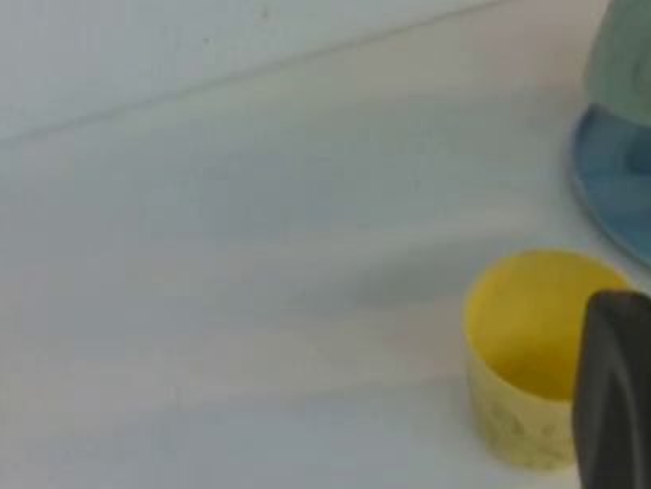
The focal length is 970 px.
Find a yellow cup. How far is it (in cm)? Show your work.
Pixel: (537, 359)
Opposite edges: (496, 456), (560, 250)
Size in the image = √((560 − 496)² + (456 − 250)²) = 216 px
Physical size ≈ 10.2 cm
Distance from the camera = focal length × physical size / size in the image = 970 × 10.2 / 216 = 45.8 cm
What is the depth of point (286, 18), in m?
0.67
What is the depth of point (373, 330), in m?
0.53
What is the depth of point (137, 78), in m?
0.66
